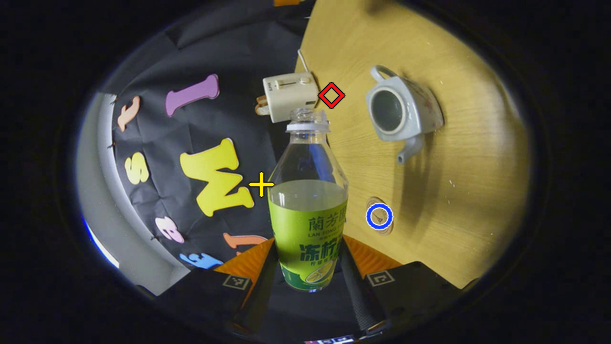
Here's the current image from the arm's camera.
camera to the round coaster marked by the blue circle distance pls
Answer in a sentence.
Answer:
The round coaster marked by the blue circle has a depth from the camera of 27.1 cm.
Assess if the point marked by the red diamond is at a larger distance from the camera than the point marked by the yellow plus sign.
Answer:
Nope.
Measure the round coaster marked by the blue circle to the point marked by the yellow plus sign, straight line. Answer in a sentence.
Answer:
A straight line from the round coaster marked by the blue circle to the point marked by the yellow plus sign would be 48.7 cm long.
